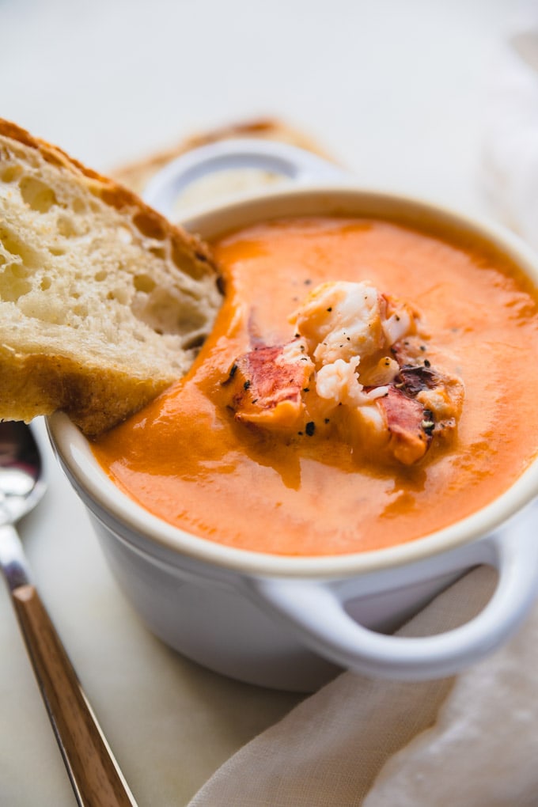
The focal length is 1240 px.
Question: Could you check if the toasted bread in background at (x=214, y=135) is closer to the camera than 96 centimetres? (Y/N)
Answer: Y

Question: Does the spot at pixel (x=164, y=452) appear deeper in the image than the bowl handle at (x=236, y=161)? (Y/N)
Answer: N

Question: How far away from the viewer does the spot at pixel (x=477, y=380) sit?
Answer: About 28.5 centimetres

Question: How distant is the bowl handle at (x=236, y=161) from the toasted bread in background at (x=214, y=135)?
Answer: About 7.1 centimetres

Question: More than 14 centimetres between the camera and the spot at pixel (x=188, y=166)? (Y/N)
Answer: Y

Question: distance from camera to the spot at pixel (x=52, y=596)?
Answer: About 30.7 centimetres

